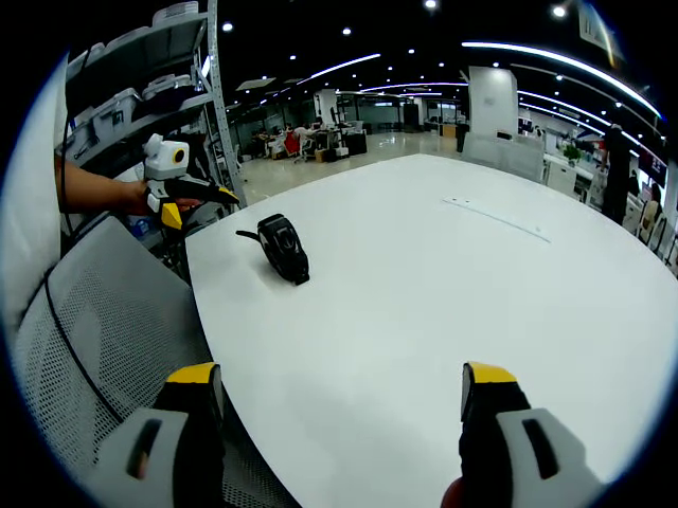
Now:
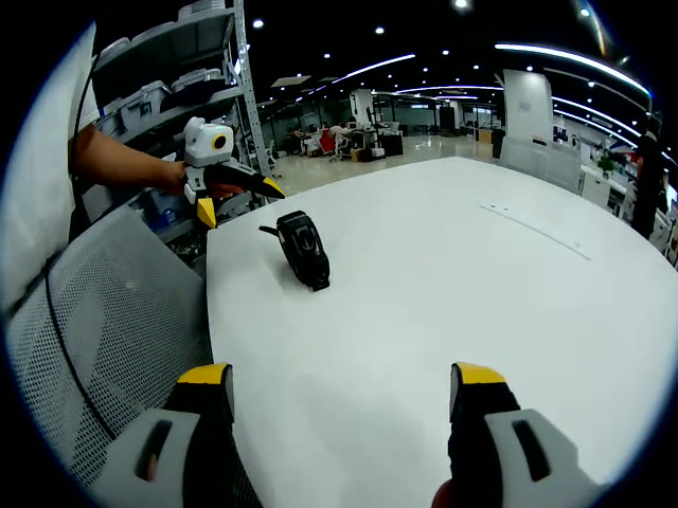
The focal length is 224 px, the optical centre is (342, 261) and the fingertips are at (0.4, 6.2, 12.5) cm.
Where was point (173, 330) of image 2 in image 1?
[167, 334]
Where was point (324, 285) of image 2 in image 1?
[305, 280]
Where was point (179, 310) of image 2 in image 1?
[168, 315]
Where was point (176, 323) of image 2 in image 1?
[167, 328]
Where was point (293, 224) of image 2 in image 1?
[274, 226]
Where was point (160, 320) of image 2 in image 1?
[152, 326]
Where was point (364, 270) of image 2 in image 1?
[340, 265]
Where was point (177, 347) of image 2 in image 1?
[171, 352]
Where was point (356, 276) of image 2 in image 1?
[333, 273]
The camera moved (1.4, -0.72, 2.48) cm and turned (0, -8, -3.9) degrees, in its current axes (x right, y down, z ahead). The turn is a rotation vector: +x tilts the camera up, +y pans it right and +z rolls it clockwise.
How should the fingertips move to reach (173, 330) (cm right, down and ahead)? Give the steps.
Match in image 1: (167, 334)
Lens distortion: too large to triangulate
Depth by eye ≈ 20.1 cm
Right of the camera ≈ -20.1 cm
Down from the camera ≈ 8.2 cm
Offset = (right, down, depth) - fingertips = (-20.1, 8.2, 20.1) - (0.4, 6.2, 12.5) = (-20.5, 2.0, 7.6) cm
Is that point where the fingertips would close? no
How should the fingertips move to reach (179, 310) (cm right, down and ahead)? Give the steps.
Match in image 1: (168, 315)
Lens distortion: too large to triangulate
Depth by eye ≈ 23.7 cm
Right of the camera ≈ -21.8 cm
Down from the camera ≈ 6.6 cm
Offset = (right, down, depth) - fingertips = (-21.8, 6.6, 23.7) - (0.4, 6.2, 12.5) = (-22.2, 0.4, 11.2) cm
Is that point where the fingertips would close? no
